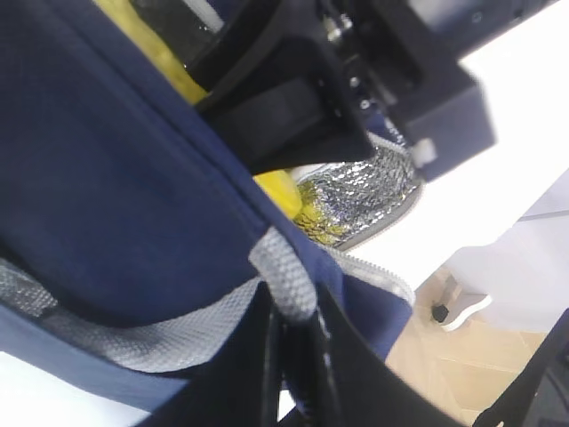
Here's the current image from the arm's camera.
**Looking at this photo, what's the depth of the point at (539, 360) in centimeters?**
It's about 51.3 centimetres away.

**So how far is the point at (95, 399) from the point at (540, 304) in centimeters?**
~129.8 centimetres

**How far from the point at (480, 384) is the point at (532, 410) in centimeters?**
I get 113.4 centimetres.

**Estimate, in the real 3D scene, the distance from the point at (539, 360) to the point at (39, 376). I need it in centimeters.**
Estimated: 51.4 centimetres.

